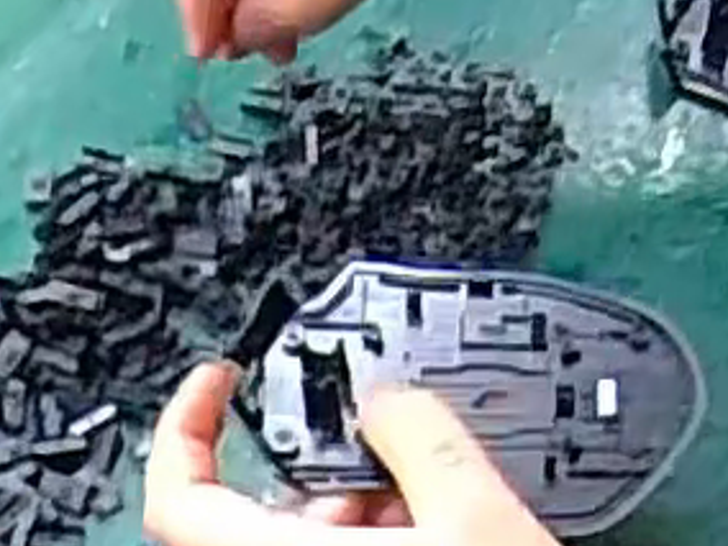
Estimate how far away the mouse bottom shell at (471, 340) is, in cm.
40.1
